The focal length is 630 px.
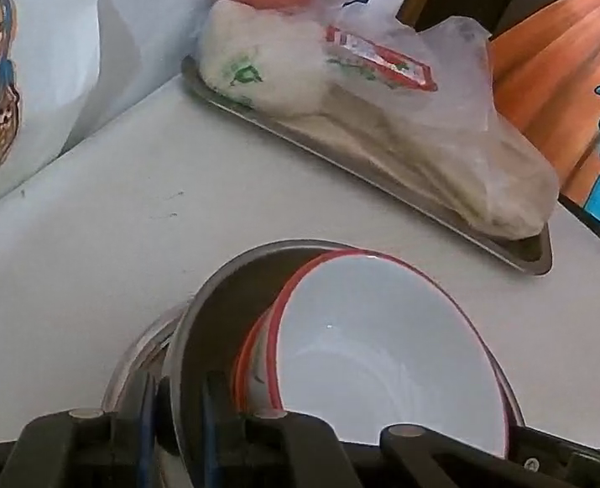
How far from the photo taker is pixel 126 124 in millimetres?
366

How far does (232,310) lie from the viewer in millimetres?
169

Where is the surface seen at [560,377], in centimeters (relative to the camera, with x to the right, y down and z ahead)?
(17.5, 8.6, 38.6)

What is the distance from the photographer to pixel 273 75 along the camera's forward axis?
1.297 ft

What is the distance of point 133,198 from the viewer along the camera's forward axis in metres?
0.323

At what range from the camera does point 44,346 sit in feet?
0.772

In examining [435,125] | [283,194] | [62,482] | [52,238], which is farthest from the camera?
[435,125]

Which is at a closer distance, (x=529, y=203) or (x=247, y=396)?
(x=247, y=396)

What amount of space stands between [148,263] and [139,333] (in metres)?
0.045

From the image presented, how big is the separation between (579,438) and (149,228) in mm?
286

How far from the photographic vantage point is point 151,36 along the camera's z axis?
379mm

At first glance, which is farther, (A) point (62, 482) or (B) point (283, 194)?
(B) point (283, 194)

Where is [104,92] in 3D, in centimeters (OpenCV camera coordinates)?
(-11.3, -9.0, 35.0)

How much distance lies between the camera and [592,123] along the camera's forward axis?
806 mm

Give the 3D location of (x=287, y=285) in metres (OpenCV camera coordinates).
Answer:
(-0.003, 0.011, 0.167)

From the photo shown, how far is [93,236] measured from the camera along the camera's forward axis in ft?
0.953

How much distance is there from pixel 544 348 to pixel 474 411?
0.771 feet

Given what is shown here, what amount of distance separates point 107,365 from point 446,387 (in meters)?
0.134

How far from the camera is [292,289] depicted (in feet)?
0.549

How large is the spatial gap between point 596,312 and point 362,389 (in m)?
0.357

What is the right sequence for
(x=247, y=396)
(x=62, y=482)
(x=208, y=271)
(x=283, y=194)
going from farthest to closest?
(x=283, y=194) > (x=208, y=271) > (x=247, y=396) > (x=62, y=482)

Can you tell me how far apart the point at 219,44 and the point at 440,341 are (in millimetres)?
275
